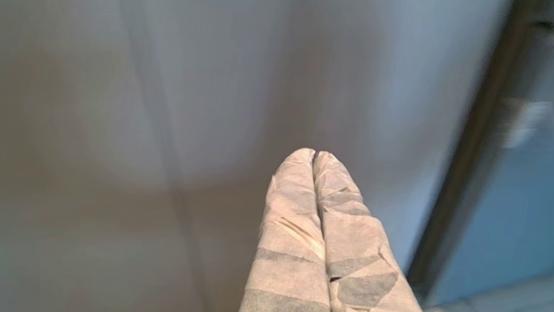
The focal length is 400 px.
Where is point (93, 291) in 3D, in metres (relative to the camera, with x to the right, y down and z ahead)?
(-0.381, 0.282, 0.811)

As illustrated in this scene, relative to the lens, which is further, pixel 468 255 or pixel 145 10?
pixel 468 255

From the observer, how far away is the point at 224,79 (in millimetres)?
579

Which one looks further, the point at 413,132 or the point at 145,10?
the point at 413,132

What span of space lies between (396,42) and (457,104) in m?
0.206

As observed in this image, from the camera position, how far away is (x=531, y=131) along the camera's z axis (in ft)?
2.289

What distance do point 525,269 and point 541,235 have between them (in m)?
0.184

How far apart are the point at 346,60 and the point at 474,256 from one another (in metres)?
0.659

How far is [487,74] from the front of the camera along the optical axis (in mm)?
725

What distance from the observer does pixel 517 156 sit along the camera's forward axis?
2.418ft

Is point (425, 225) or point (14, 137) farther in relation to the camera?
point (425, 225)

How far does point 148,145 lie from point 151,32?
17.7 centimetres

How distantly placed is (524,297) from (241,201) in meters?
0.946

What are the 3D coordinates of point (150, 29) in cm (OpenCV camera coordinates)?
(-15.5, -15.5, 50.6)

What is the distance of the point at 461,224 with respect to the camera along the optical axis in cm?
87.4

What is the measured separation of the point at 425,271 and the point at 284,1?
0.843 m

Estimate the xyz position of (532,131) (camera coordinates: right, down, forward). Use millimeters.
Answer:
(448, -42, 699)

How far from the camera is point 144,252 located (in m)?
0.774

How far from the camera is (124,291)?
84.2 cm

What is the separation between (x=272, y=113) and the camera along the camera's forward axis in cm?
63.9

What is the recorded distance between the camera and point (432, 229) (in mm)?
988
